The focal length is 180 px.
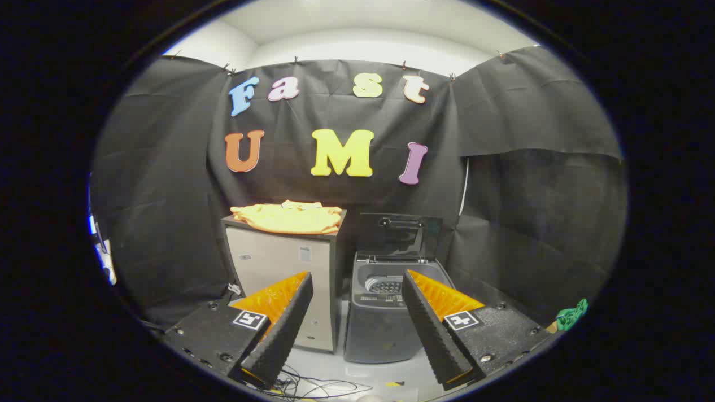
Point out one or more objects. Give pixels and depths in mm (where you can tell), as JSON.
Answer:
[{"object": "pale cabinet", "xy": [276, 260], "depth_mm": 491}, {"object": "pale floor", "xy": [384, 373]}, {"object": "yellow-orange garment", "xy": [287, 217], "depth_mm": 564}, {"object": "small grey top-loading washing machine", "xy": [381, 330], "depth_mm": 483}]

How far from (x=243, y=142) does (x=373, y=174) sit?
88.0 centimetres

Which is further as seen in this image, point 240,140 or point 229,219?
point 240,140

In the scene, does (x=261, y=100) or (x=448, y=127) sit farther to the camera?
(x=448, y=127)

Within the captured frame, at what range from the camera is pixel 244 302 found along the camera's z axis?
0.079 metres

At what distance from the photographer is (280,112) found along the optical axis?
3.042 ft

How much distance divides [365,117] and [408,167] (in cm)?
44.6

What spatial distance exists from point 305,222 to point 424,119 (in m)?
1.045

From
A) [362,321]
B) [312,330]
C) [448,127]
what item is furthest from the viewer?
[448,127]

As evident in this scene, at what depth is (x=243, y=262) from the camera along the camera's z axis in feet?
1.620

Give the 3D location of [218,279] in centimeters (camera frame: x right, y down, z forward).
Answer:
(-111.9, 70.8, 98.1)

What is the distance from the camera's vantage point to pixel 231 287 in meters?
1.091

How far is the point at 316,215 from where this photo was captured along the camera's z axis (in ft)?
1.994

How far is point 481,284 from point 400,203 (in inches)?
31.87

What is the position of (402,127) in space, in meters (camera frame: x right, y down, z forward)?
(0.279, -0.527, 1.031)

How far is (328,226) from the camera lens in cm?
51.8

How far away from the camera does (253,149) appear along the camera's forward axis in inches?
37.86

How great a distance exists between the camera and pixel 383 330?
48.2 cm
